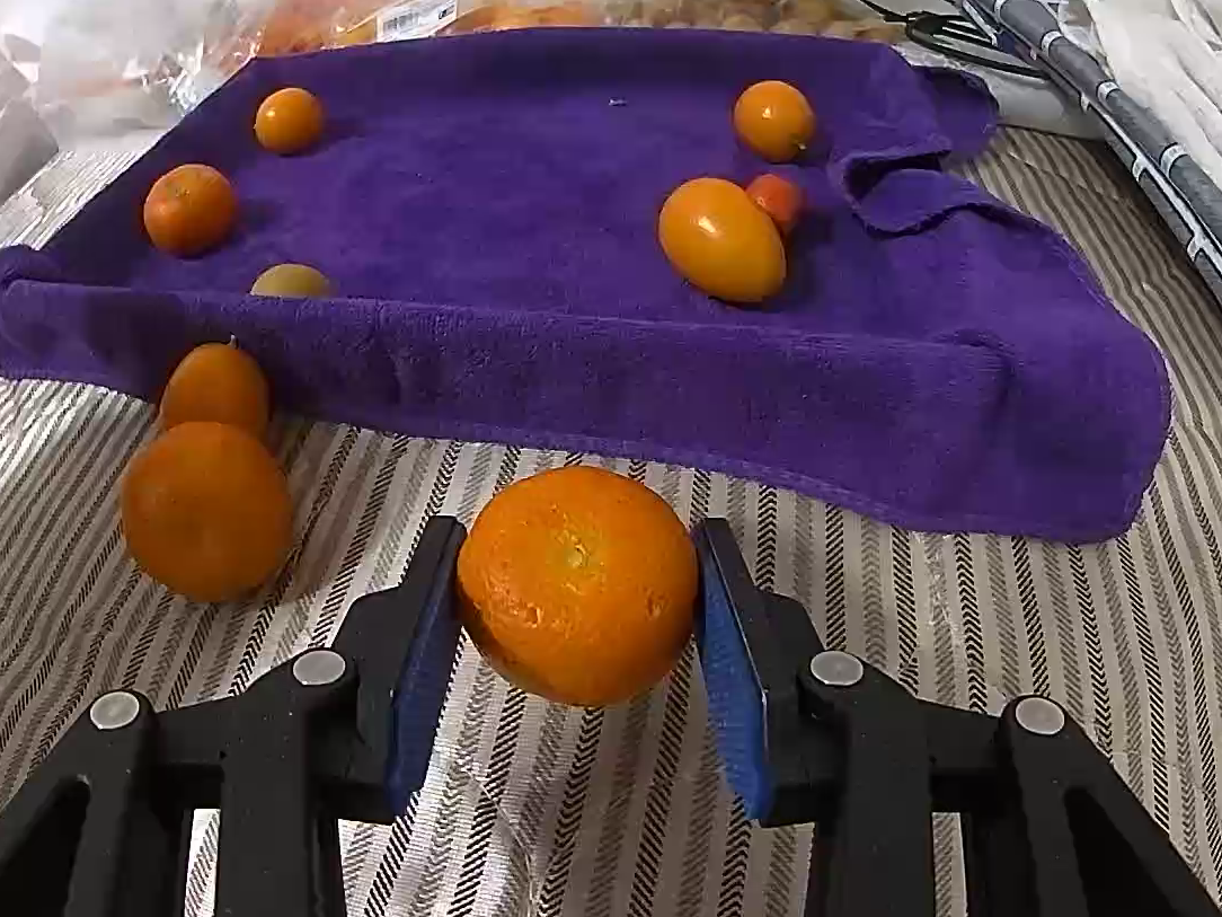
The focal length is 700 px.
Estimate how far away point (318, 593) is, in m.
0.149
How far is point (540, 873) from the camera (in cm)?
10.1
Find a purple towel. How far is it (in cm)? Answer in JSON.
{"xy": [942, 368], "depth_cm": 13.0}
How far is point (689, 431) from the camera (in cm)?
15.8
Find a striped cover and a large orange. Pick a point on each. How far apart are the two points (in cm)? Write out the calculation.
Striped cover: at (566, 902), depth ≈ 9.6 cm
Large orange: at (573, 566), depth ≈ 9.8 cm
Difference in the image plane ≈ 6.7 cm
Depth difference = 9.8 − 9.6 = 0.2 cm
Distance = √(difference in the image plane² + depth difference²) = √(6.7² + 0.2²) = 6.7 cm
